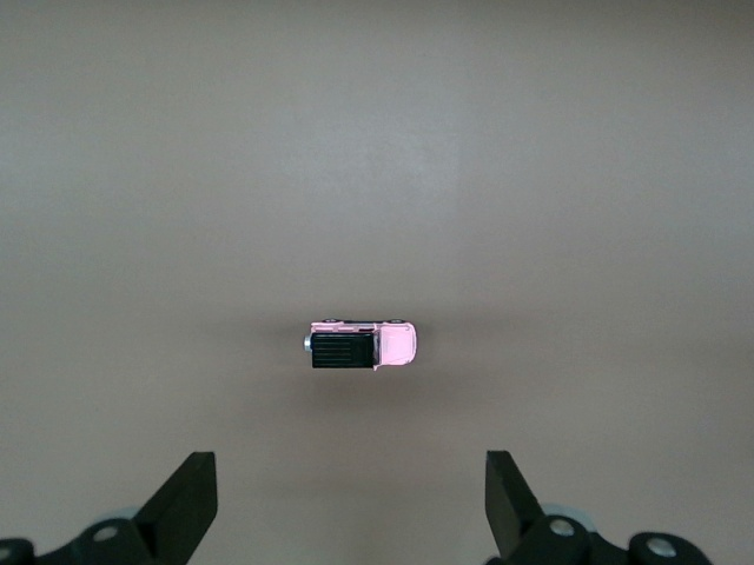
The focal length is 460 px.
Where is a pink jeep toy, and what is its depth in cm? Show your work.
Position in the image: (338, 344)
Opposite edges: (304, 344), (416, 345)
Apparent span = sqrt((416 - 304)^2 + (345 - 344)^2) = 112 px
Physical span ≈ 13.1 cm
Distance from the camera = focal length * physical span / apparent span = 460 * 13.1 / 112 = 53.8 cm
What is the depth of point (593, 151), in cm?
53.4
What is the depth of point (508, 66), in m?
0.522
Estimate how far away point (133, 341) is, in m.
0.571
